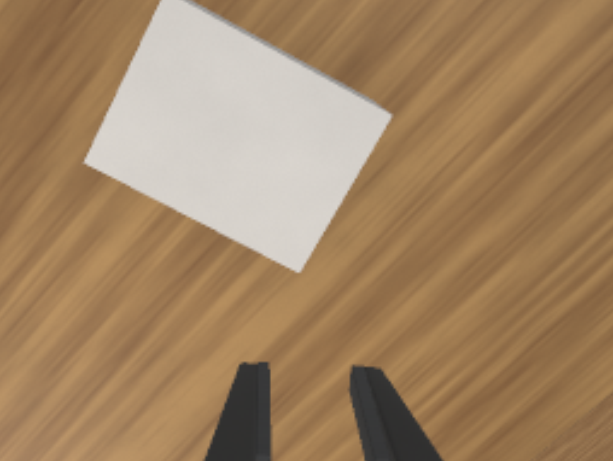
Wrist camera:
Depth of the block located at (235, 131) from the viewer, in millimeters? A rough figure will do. 229 millimeters from the camera.
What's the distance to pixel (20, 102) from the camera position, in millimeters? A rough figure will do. Approximately 268 millimeters.
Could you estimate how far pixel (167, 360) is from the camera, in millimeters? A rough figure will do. The depth is 305 millimeters.
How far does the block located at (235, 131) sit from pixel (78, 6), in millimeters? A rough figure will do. That's roughly 90 millimeters.
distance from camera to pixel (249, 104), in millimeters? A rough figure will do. About 226 millimeters.
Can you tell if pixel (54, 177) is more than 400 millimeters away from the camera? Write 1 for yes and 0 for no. 0
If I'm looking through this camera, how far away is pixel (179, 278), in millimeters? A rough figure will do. That's 294 millimeters.
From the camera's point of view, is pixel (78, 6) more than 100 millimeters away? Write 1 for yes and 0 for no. 1
